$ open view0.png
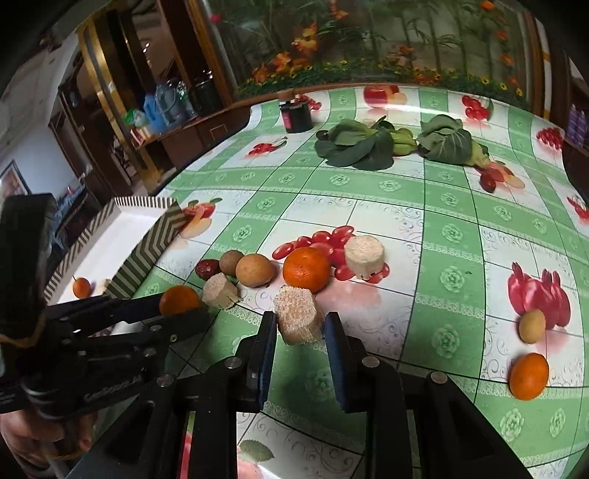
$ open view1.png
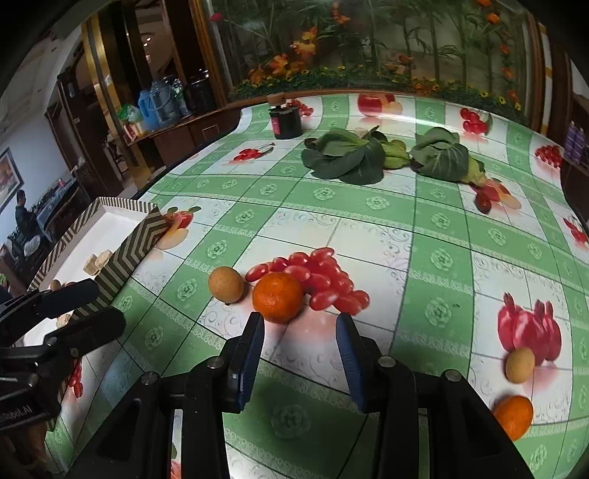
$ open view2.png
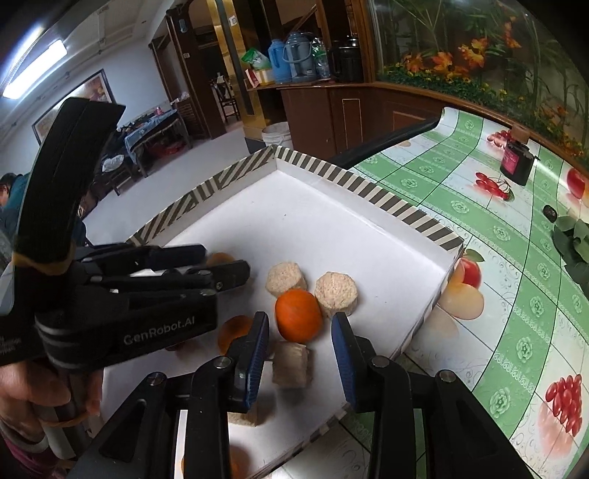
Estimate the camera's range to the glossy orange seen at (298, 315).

12.6 centimeters or so.

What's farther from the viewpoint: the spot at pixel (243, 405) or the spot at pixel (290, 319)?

The farther one is the spot at pixel (290, 319).

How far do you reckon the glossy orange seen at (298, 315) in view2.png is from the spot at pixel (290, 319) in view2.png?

My estimate is 0.5 centimeters.

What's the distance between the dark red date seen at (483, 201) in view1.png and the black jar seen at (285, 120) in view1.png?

Around 34.4 centimeters.

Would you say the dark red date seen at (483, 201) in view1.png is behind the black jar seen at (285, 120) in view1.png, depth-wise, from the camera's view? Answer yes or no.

No

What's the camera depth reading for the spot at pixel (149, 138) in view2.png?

Maybe 248.7 centimeters.

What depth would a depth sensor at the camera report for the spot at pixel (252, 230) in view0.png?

22.6 centimeters or so.

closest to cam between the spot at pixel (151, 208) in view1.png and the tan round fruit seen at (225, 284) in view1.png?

The tan round fruit seen at (225, 284) in view1.png, I think.

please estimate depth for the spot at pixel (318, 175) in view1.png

Approximately 26.5 centimeters.

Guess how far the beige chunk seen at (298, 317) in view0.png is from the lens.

I'd say 11.7 centimeters.

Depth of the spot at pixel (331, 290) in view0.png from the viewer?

16.2 centimeters.

